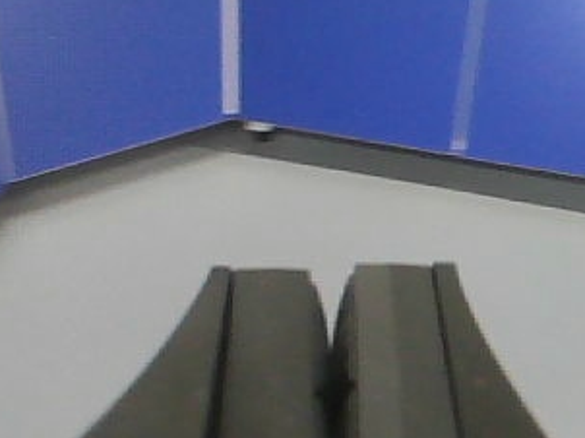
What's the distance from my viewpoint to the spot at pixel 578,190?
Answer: about 1.63 meters
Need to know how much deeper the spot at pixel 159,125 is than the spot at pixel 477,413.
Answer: about 1.48 meters
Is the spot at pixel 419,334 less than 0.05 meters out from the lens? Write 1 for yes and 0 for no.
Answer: 0
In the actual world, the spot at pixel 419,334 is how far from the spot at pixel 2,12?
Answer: about 1.31 meters
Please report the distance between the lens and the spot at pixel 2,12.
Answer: about 1.32 meters
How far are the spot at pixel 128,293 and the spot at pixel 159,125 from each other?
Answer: about 0.30 meters
